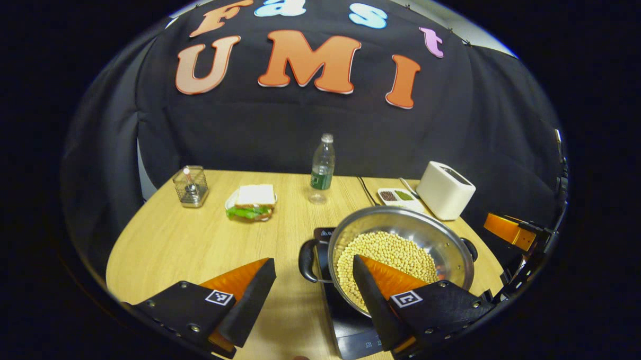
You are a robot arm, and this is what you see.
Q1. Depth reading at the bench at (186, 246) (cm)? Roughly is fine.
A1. 25 cm

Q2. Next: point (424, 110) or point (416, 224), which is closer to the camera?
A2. point (416, 224)

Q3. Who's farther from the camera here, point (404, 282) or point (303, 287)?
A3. point (303, 287)

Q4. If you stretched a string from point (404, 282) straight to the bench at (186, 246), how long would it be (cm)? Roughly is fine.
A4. 39 cm

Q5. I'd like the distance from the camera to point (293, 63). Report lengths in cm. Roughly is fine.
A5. 43 cm

